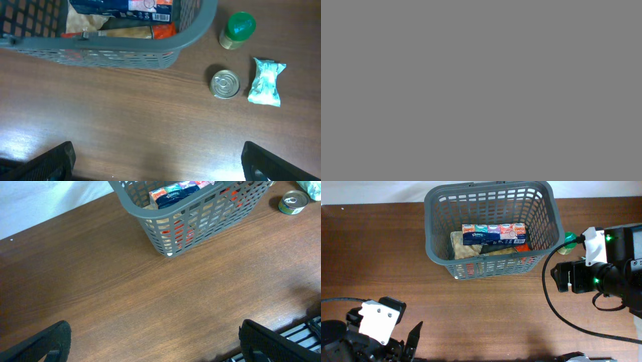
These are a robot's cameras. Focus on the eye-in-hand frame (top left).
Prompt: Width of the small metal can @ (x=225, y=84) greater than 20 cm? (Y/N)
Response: N.

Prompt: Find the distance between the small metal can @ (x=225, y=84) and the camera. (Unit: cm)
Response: 43

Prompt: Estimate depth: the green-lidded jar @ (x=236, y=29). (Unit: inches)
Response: 15

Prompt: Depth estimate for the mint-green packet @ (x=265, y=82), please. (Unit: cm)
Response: 42

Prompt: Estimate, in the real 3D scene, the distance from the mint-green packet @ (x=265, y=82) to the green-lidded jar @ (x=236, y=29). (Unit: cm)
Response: 16

